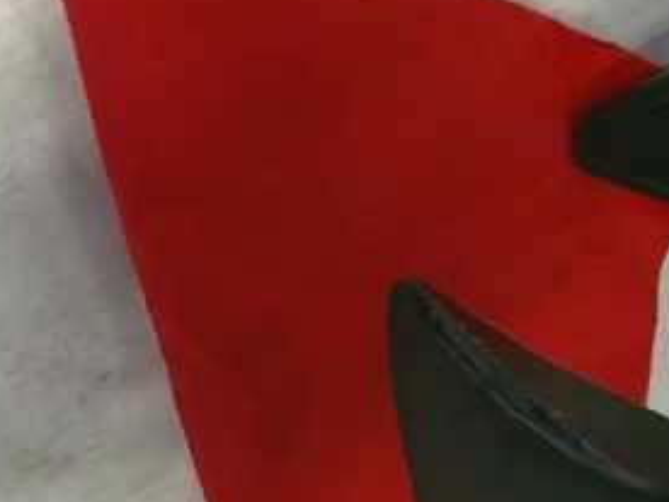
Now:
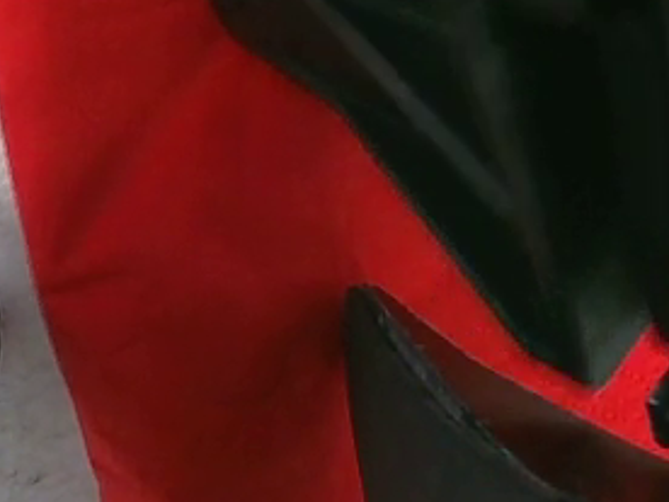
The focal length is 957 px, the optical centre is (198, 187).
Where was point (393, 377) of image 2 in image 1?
on the gripper
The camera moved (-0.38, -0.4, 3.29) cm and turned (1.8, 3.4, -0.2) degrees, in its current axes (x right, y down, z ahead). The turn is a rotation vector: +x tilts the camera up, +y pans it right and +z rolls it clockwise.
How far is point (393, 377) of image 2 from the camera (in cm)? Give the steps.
Same point in image 1: it moves with the camera, so can't triangulate
Estimated depth ≈ 11.2 cm
